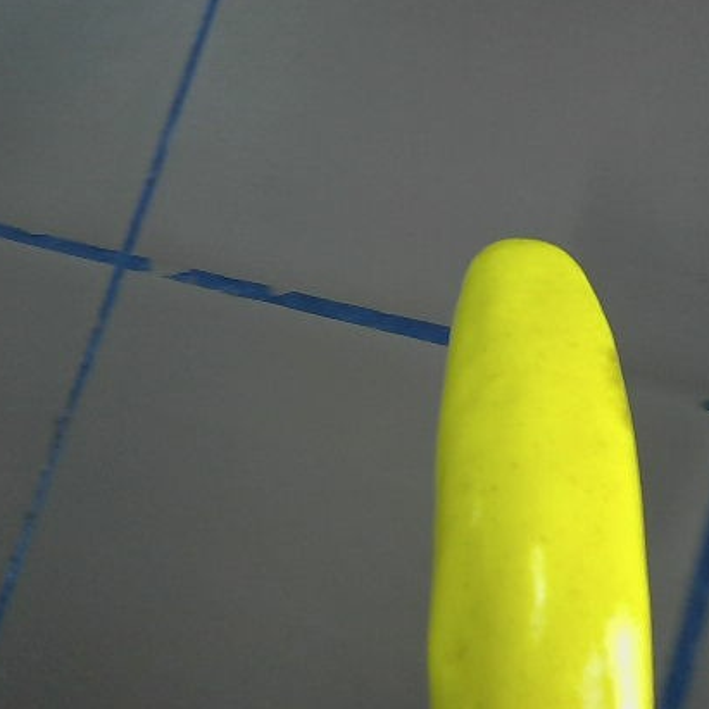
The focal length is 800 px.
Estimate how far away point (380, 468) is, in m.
0.413
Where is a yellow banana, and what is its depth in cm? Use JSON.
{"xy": [539, 613], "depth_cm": 12.2}
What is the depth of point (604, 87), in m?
0.408
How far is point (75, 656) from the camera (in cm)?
47.0
